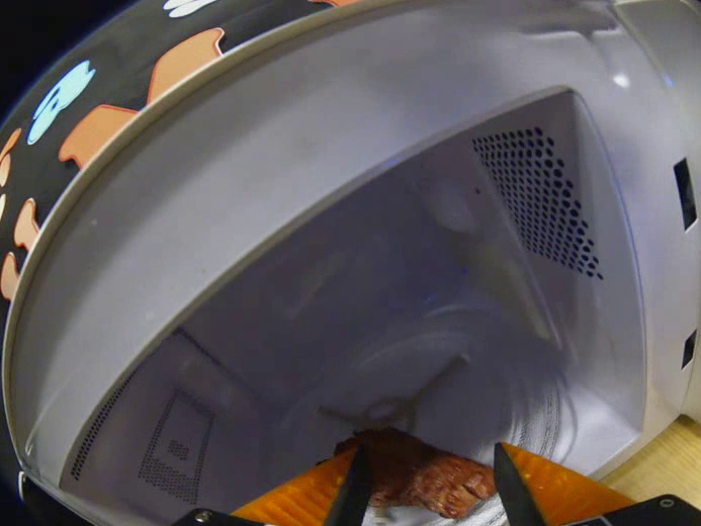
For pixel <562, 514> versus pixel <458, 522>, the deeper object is pixel <458, 522>.
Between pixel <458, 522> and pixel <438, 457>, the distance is 53 mm.
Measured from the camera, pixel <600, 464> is 98 mm away.
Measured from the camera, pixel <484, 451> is 155 mm away.
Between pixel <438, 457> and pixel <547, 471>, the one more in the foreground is pixel <547, 471>.
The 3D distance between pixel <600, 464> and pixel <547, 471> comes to 73 mm.
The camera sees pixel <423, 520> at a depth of 128 mm.
